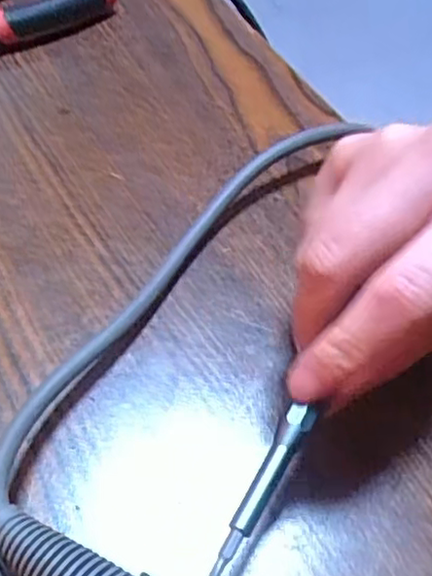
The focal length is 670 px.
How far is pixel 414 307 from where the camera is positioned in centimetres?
17.4

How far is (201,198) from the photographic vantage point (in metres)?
0.305

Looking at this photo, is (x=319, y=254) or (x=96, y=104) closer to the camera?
(x=319, y=254)

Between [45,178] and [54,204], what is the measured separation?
1.7cm

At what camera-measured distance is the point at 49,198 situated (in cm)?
29.8

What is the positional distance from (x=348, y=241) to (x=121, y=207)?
0.435ft

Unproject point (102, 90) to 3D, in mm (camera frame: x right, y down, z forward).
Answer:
(-58, -98, 350)

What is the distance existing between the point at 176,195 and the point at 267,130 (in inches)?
2.42

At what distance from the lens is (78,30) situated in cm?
37.0

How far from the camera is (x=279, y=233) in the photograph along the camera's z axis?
0.970 ft

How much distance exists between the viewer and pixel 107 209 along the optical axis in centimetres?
29.7

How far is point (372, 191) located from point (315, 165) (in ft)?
0.411

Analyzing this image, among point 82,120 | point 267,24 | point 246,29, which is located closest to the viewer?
point 82,120

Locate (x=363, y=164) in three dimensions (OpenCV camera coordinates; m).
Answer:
(0.043, -0.035, 0.211)

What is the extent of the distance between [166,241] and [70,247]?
0.041m

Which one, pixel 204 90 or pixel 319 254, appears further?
pixel 204 90

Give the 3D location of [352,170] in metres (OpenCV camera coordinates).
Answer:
(0.040, -0.034, 0.214)

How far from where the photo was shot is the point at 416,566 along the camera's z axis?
0.679ft

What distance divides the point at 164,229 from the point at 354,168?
0.335 ft

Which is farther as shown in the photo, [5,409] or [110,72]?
[110,72]

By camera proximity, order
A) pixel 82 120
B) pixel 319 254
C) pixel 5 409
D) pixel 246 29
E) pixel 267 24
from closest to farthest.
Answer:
pixel 319 254 < pixel 5 409 < pixel 82 120 < pixel 246 29 < pixel 267 24

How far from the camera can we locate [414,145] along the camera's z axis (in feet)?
0.653

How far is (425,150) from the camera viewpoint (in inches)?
7.72
